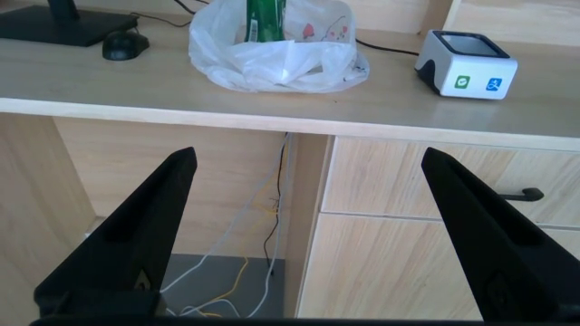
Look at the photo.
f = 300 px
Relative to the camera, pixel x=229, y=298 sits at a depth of 1072mm.
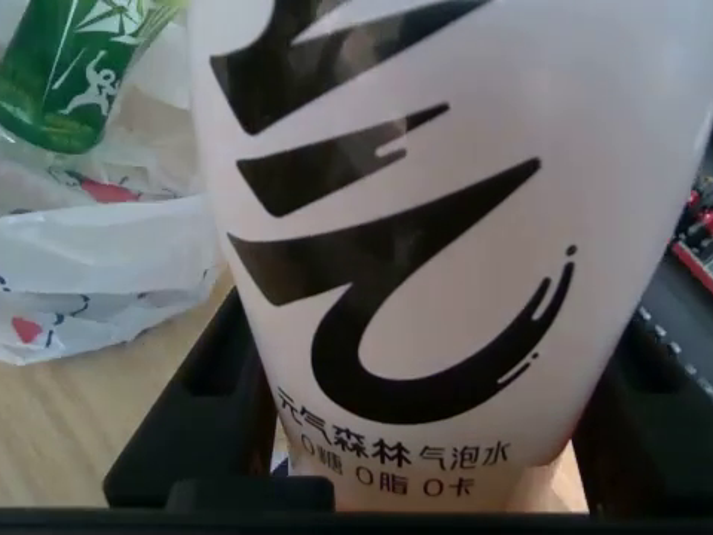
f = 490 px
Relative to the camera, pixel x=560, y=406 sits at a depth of 73mm.
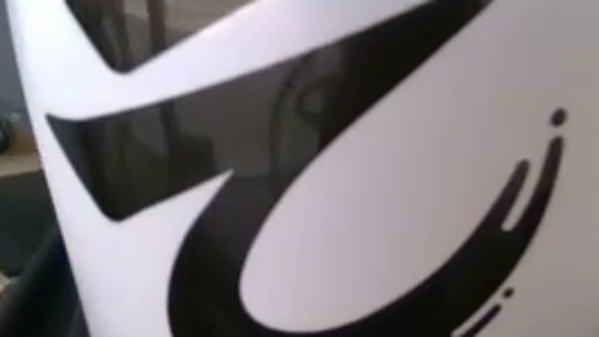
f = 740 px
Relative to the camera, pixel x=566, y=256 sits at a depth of 64mm.
